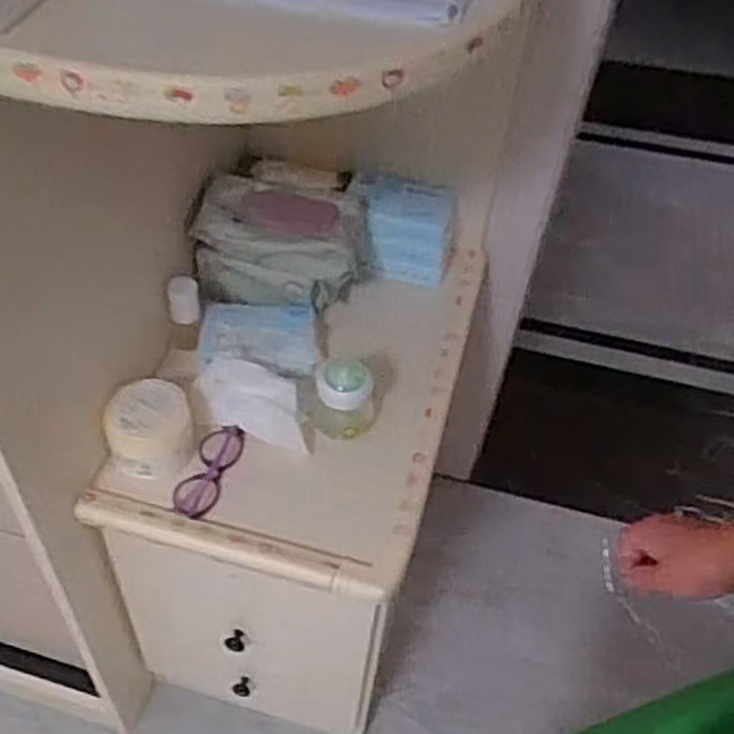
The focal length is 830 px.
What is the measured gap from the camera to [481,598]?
1386 millimetres

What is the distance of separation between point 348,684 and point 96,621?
14.02 inches

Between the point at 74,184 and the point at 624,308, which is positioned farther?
the point at 624,308

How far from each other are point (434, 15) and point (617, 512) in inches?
48.95

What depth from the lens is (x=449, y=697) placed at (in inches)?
49.87

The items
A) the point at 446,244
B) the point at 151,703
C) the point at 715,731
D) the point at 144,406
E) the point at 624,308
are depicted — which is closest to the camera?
the point at 715,731

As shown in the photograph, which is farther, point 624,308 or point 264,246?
point 624,308

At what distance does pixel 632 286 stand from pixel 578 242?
0.166 m

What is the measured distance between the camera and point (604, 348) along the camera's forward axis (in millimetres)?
1775

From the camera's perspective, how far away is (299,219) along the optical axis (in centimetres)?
98.5

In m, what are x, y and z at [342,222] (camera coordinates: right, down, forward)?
(-0.033, -0.171, 1.007)

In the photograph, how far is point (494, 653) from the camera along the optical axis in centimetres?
133.3

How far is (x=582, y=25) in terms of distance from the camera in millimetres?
986

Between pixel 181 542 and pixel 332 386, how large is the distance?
230 mm

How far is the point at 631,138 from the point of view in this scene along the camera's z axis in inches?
88.22

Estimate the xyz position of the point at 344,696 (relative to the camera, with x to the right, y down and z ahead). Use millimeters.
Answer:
(-34, 470, 1165)

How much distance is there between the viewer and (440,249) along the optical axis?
1.102m

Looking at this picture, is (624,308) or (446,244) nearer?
(446,244)

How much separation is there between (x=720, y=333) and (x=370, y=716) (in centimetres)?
124.3

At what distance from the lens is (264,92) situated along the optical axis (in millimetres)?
516

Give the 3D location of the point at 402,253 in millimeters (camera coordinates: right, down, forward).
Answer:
(42, -145, 1091)

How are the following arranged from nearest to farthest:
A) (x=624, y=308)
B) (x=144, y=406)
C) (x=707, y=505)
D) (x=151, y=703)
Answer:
1. (x=144, y=406)
2. (x=151, y=703)
3. (x=707, y=505)
4. (x=624, y=308)

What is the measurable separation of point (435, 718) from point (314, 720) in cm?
18.3
